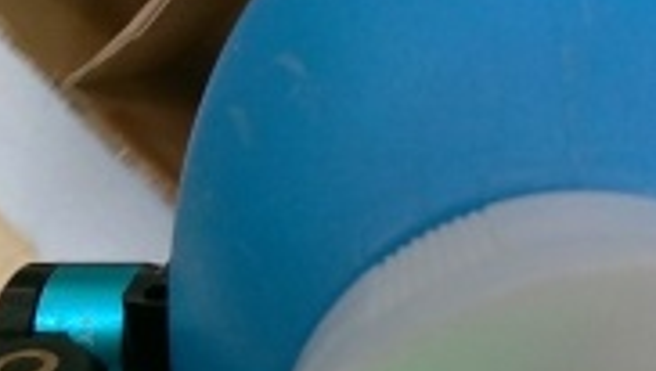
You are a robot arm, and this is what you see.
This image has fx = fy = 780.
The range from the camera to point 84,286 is 104mm.
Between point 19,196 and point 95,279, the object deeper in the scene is point 19,196.
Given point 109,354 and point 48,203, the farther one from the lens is point 48,203.
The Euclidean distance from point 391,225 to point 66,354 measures 41mm.
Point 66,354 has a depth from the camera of 91mm.
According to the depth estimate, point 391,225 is 77mm from the camera.
